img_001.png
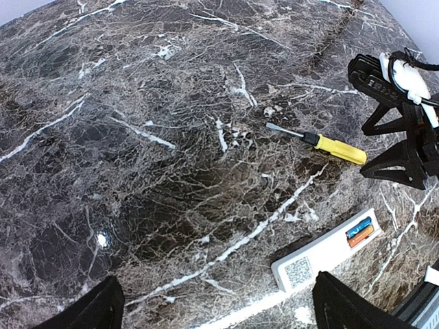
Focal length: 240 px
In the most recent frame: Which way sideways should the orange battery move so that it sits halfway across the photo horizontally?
Left
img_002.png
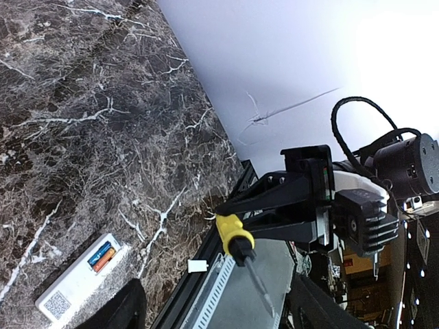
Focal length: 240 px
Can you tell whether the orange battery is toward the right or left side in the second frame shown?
Left
